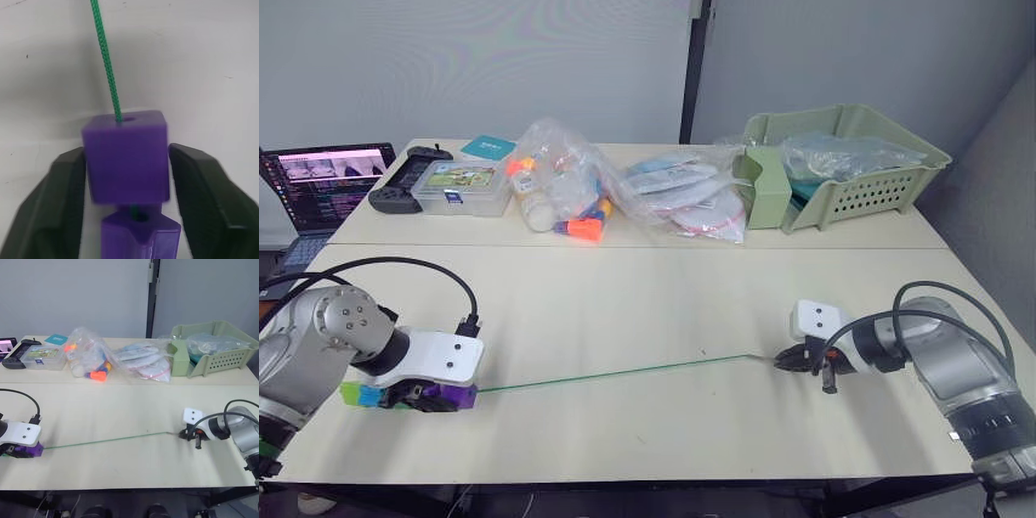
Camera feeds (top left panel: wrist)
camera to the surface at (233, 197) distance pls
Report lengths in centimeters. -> The z-distance from the camera to the surface at (233, 197) is 6.6 cm.
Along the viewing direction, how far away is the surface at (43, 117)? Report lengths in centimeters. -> Looking through the camera, the surface at (43, 117) is about 10.7 cm away.
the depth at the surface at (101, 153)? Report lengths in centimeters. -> From the lens, the surface at (101, 153) is about 8.6 cm away.
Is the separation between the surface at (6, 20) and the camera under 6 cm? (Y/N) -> N
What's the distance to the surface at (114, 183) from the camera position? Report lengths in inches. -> The range from the camera to the surface at (114, 183) is 3.5 in.
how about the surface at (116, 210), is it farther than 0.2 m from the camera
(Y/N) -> N
